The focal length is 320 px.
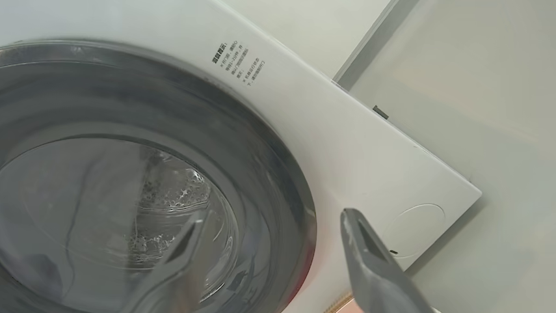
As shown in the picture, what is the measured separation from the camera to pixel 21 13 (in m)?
0.309

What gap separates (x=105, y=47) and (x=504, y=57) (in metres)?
0.690

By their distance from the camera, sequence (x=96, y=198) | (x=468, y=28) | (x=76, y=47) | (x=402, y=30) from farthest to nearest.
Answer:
(x=402, y=30) > (x=468, y=28) > (x=96, y=198) > (x=76, y=47)

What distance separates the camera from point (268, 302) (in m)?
0.458

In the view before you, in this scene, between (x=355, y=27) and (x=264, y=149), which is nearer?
(x=264, y=149)

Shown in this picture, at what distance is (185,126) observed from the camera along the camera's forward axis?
357 millimetres

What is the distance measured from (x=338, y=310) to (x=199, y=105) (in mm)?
358

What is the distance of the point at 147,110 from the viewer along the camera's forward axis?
34.2 cm

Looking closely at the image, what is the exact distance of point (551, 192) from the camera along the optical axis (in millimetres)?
444

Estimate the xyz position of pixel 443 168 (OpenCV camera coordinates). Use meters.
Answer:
(0.246, 0.018, 0.471)

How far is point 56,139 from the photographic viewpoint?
0.346m

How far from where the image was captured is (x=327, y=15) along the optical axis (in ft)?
3.142

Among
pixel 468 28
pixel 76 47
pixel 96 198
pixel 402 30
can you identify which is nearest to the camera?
pixel 76 47

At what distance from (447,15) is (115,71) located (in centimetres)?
84.9

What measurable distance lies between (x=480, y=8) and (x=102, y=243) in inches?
35.88

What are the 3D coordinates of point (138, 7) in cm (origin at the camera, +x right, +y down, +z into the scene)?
(-12.9, -13.5, 32.4)

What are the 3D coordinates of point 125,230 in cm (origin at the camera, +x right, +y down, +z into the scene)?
(-21.6, 10.5, 44.8)

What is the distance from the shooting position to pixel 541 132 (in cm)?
50.4

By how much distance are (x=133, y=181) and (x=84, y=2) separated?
0.197 metres

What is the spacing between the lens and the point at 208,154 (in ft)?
1.240

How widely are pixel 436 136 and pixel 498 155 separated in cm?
15.7

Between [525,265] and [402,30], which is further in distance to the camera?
[402,30]

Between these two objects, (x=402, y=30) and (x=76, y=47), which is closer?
(x=76, y=47)
